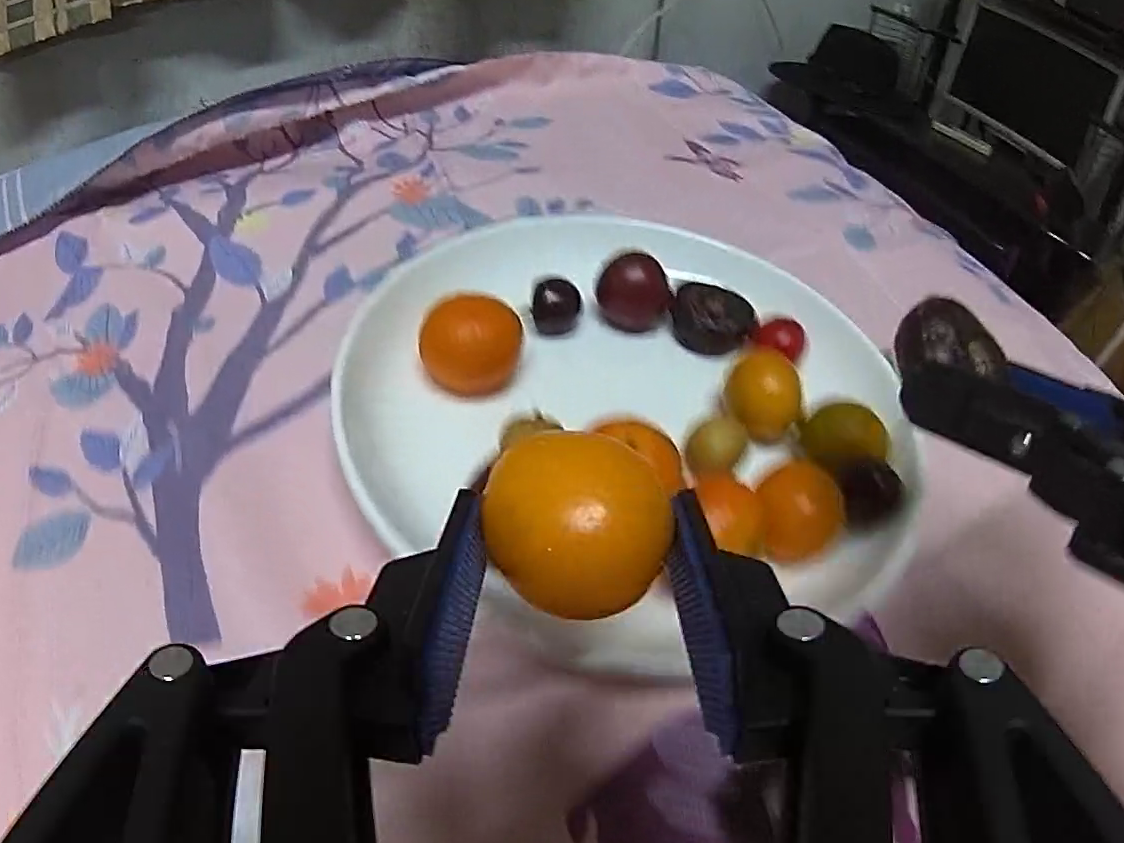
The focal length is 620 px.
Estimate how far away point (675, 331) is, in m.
0.32
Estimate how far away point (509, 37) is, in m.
1.00
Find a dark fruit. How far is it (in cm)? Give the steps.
Pixel: (713, 319)
Endpoints: (672, 309), (750, 332)
Size in pixels = √((750 - 672)² + (332 - 309)²) = 81 px
Real size ≈ 4.1 cm
Distance = focal length · real size / size in pixels = 620 · 4.1 / 81 = 31.4 cm
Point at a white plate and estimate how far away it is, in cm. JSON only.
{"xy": [413, 441], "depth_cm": 24.4}
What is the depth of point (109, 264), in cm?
30.4
